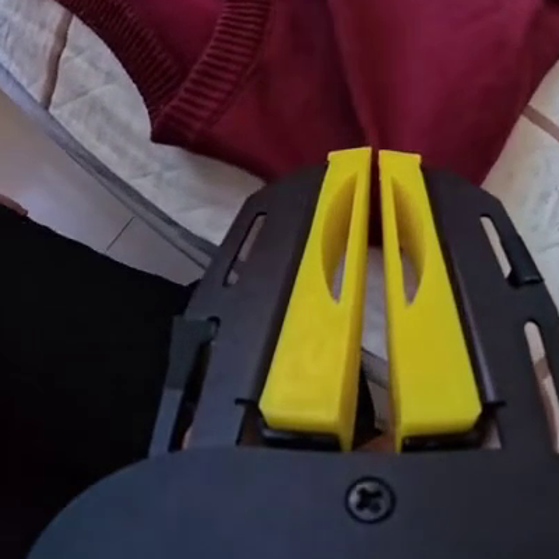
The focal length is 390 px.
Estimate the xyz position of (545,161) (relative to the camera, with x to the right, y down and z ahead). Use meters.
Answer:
(0.177, -0.076, 0.212)

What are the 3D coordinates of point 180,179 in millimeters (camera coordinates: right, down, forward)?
(-68, -64, 256)

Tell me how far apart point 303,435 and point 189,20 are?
0.779 feet

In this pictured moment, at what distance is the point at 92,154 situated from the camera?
282mm

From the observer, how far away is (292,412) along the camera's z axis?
0.221 ft

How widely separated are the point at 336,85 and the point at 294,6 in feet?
0.221

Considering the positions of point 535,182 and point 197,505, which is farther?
point 535,182

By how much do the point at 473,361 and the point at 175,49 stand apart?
0.762 ft

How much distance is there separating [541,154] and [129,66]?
28.4 centimetres

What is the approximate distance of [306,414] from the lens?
6.7 cm

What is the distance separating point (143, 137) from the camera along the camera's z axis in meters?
0.254

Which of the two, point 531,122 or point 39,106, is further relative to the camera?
point 39,106

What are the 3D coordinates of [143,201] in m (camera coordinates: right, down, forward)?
(-0.104, -0.054, 0.286)

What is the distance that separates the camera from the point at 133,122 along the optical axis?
0.829 feet

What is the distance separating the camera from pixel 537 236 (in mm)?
205

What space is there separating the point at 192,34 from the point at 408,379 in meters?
0.229

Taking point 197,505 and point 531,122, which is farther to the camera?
point 531,122

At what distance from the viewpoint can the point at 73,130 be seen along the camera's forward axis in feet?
0.918

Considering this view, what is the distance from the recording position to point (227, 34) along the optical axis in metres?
0.205

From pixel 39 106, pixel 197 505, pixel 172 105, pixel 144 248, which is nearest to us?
pixel 197 505

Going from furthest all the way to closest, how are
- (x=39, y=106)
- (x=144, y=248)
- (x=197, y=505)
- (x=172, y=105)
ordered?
(x=144, y=248) > (x=39, y=106) > (x=172, y=105) > (x=197, y=505)

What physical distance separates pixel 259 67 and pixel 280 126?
0.129 feet

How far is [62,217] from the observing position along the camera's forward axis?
91.5cm
